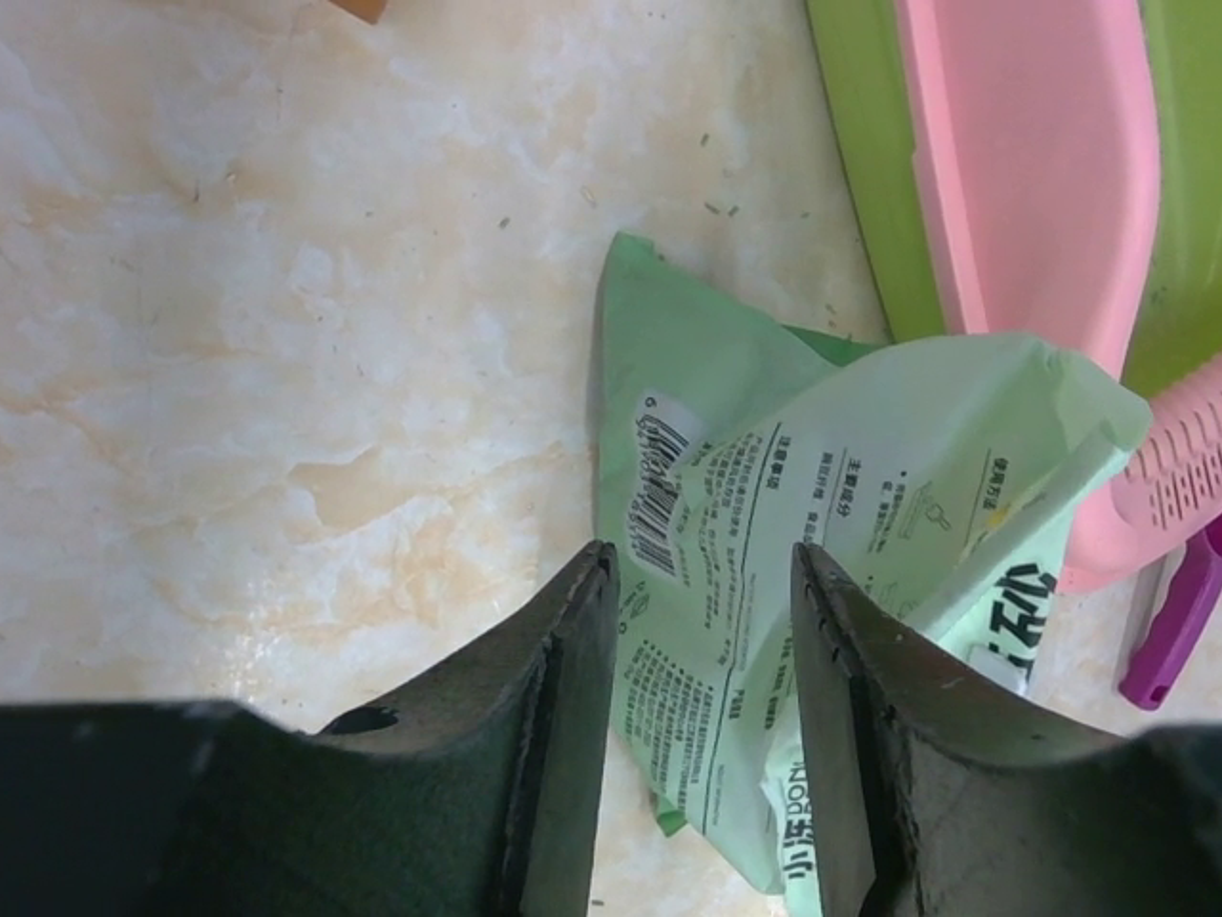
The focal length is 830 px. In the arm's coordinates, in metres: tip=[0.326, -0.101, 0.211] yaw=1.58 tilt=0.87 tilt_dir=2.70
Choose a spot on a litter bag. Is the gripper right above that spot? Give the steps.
Litter bag: at (919, 457)
Spot straight below the gripper: (469, 457)
Error right in the picture ≈ 0.105 m
Error up in the picture ≈ 0.009 m
Picture right, in the arm's axes = (cos(yaw), sin(yaw)) = (cos(1.58), sin(1.58)) = (-0.009, 1.000)
Picture up, in the arm's axes = (-sin(yaw), cos(yaw)) = (-1.000, -0.009)
Move = error right × picture right + error up × picture up = 0.105 × (-0.009, 1.000) + 0.009 × (-1.000, -0.009) = (-0.010, 0.105) m
New position = tip + move = (0.326, -0.101) + (-0.010, 0.105) = (0.316, 0.004) m
Length of the move = √((-0.010)² + 0.105²) = 0.105 m
Lined up (within 0.02 m)? 0.105 ≥ 0.02, so no
